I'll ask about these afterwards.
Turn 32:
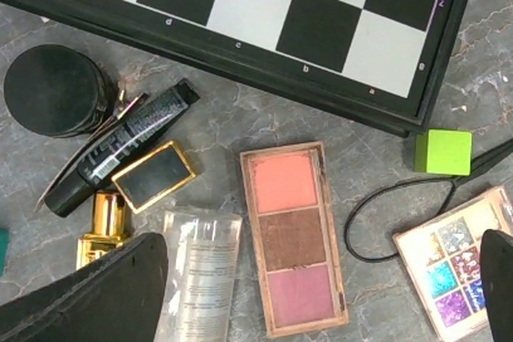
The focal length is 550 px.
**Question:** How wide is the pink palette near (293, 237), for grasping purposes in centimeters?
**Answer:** 4.7 cm

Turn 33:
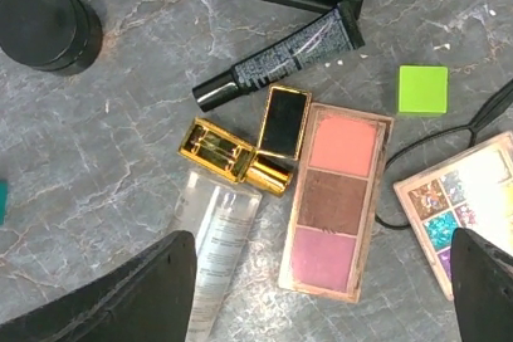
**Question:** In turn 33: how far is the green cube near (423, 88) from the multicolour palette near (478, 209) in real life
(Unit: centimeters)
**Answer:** 7.5 cm

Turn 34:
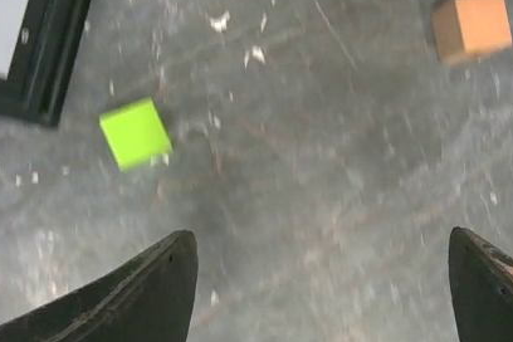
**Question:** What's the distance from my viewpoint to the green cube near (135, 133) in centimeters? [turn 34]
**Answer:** 24.6 cm

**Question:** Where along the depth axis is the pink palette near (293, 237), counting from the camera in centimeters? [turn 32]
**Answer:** 30.7 cm

